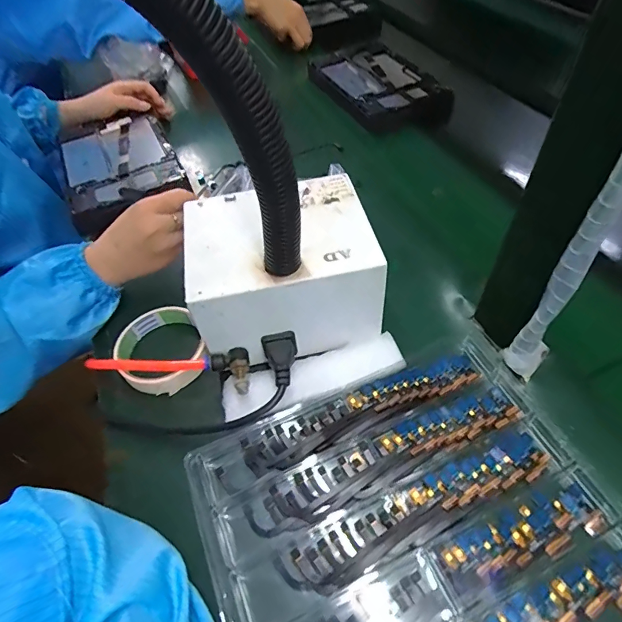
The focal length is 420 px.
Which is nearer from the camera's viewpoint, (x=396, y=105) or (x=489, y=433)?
(x=489, y=433)

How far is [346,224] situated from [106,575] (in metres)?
0.277

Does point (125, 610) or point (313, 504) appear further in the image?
point (313, 504)

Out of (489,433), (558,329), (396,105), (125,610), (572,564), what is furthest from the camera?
(396,105)

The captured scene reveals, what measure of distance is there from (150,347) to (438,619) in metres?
0.333

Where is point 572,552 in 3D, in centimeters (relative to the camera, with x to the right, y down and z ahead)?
(17.5, 16.2, 28.0)

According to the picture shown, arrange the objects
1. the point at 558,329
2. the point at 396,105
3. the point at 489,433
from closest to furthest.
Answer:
1. the point at 489,433
2. the point at 558,329
3. the point at 396,105

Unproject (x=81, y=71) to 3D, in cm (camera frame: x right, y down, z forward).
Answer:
(-37.4, -39.1, 68.4)

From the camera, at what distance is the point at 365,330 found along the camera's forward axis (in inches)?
14.52

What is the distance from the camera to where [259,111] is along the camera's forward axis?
0.686 feet

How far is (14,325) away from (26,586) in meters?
0.240

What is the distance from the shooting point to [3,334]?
1.320 ft

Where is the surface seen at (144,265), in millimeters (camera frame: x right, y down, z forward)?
(-167, -46, 419)

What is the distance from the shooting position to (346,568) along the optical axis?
27.6 cm

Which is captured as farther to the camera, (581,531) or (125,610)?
(581,531)

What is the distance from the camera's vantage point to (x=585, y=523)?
0.948 ft

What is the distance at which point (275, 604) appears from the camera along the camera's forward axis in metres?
0.267

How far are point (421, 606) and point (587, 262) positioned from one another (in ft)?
0.799

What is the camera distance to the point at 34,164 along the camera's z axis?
0.589 meters

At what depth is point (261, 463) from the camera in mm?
322

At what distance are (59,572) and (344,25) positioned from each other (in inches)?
36.61

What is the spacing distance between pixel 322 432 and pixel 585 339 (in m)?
0.249

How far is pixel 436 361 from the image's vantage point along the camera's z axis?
367 millimetres
